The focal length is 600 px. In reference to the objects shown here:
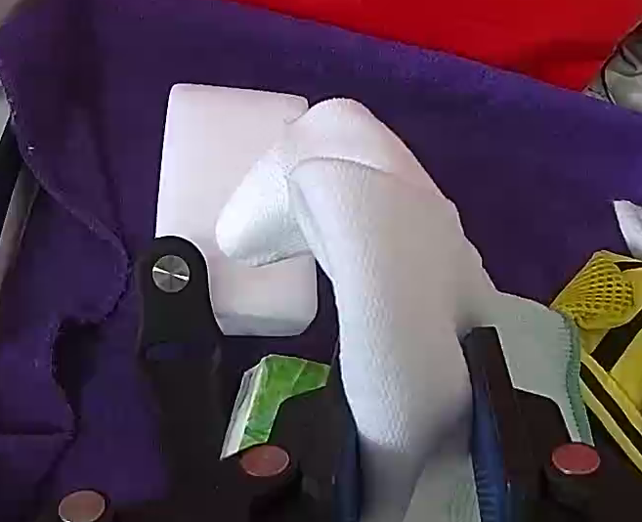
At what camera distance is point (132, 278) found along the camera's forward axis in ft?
0.64

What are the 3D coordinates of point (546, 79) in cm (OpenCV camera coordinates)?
(10.2, -8.2, 25.1)

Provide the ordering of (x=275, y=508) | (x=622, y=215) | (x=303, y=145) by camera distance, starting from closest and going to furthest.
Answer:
(x=275, y=508) < (x=303, y=145) < (x=622, y=215)

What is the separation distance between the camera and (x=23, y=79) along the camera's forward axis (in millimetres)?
173

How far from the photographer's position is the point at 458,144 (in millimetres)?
249

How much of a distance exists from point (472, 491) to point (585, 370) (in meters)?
0.11

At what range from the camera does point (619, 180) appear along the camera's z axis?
0.27 m

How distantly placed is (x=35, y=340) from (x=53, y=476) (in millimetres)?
42

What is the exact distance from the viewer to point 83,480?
0.17 metres

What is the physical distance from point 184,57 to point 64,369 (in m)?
0.12

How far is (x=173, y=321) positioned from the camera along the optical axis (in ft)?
0.55

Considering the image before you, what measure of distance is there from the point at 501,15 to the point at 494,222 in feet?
0.28

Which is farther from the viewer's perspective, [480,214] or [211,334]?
[480,214]

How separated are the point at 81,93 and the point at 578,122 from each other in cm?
21.1

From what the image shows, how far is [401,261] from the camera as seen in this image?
0.316 feet

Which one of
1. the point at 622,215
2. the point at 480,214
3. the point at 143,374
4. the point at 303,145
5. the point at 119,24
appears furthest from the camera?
the point at 622,215

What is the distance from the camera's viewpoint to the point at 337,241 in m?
0.09

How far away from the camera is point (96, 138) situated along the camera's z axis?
0.654ft

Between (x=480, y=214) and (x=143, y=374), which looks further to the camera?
(x=480, y=214)

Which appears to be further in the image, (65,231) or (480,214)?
(480,214)

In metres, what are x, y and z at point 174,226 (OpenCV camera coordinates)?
(-0.044, -0.010, 0.177)

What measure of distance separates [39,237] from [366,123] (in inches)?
4.91

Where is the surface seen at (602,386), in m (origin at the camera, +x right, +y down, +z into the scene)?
(0.106, 0.051, 0.209)
